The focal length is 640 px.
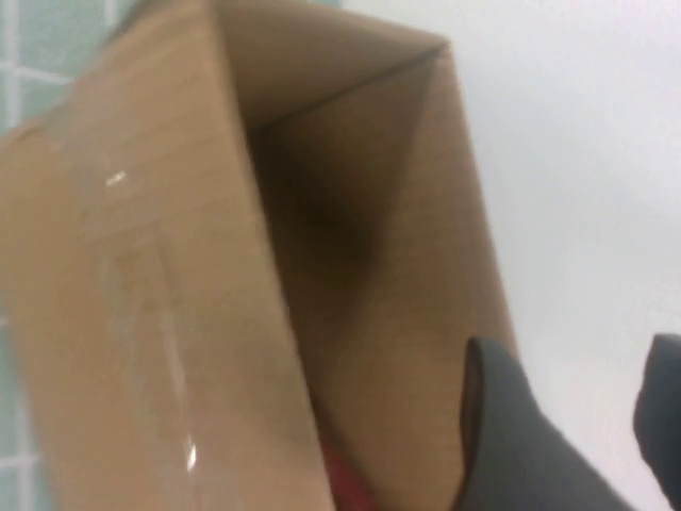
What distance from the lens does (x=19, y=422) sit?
0.30 meters

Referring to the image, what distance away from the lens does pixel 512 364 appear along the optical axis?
0.343 feet

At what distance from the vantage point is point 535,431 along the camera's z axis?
8.3cm

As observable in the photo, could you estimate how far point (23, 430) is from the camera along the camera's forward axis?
30.5 centimetres

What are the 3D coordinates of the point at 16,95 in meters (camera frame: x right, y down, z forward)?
(-0.164, -0.087, 0.336)

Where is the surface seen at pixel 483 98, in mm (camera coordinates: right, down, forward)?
(106, -114, 446)

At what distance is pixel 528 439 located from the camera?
0.08m

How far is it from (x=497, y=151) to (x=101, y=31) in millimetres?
263

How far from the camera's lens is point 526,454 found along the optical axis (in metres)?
0.08

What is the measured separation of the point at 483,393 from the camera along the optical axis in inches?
3.98

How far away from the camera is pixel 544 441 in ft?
0.27

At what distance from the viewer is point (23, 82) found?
340 millimetres

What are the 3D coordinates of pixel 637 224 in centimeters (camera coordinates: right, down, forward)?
(17.8, -2.2, 37.6)
